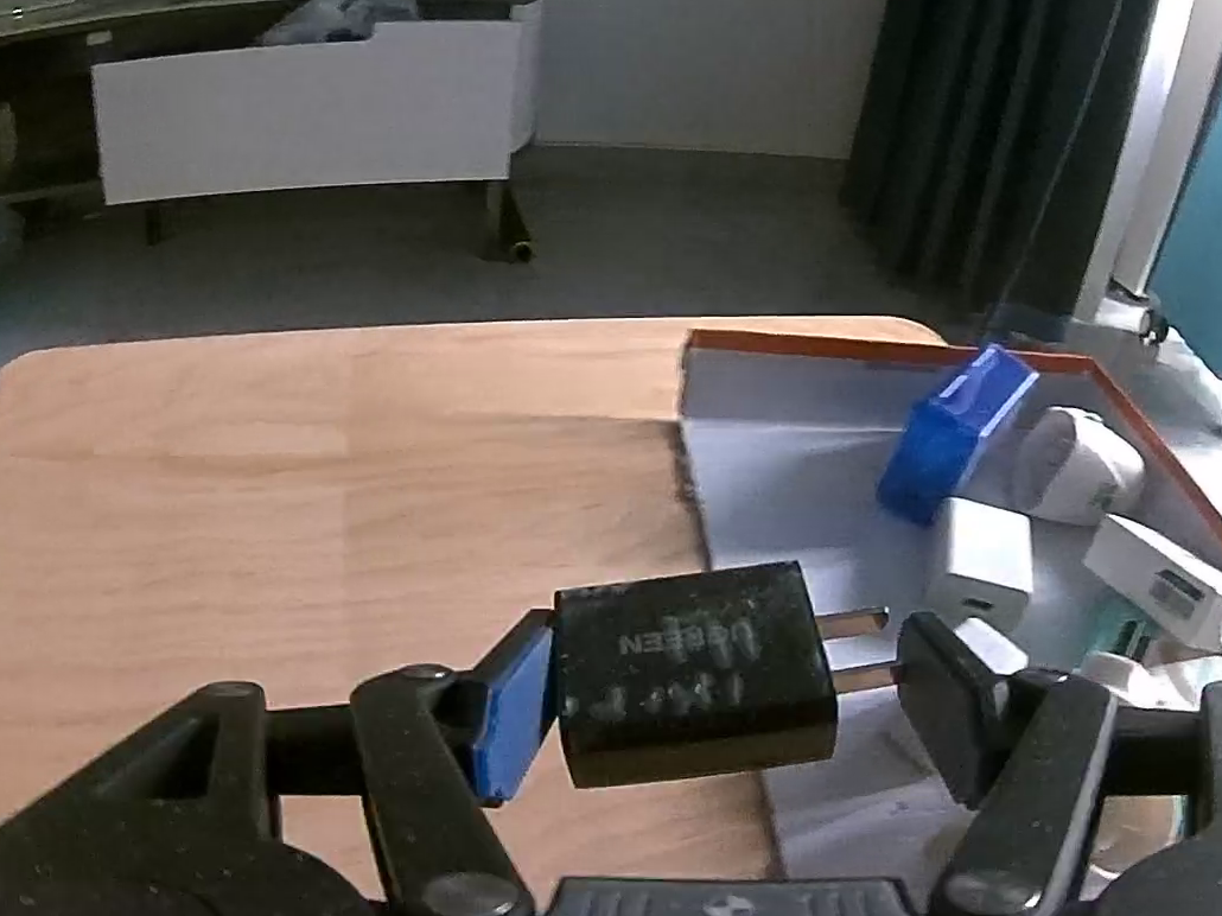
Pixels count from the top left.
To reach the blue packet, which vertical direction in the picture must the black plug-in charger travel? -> Up.
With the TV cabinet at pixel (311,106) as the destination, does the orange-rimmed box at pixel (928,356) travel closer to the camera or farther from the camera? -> Farther.
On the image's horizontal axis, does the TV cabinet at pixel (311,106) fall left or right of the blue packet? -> Left.
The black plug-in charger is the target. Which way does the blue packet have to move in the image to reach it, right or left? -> Left.
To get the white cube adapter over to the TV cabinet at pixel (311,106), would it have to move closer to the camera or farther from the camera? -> Farther.
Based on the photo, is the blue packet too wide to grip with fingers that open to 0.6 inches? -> Yes.
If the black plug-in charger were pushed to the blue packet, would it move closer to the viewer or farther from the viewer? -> Farther.
